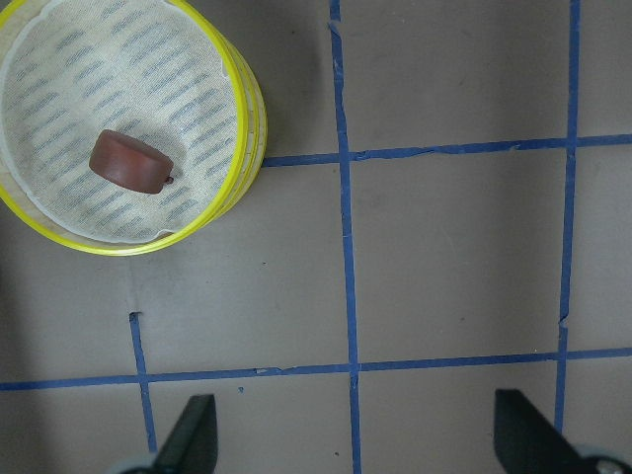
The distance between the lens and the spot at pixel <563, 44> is 0.457 m.
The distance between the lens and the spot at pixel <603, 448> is 0.542 m.
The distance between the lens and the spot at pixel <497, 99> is 0.469 m.
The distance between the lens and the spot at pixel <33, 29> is 0.370 m.
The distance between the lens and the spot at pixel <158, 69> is 0.385 m.
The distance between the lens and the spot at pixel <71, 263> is 0.509 m.
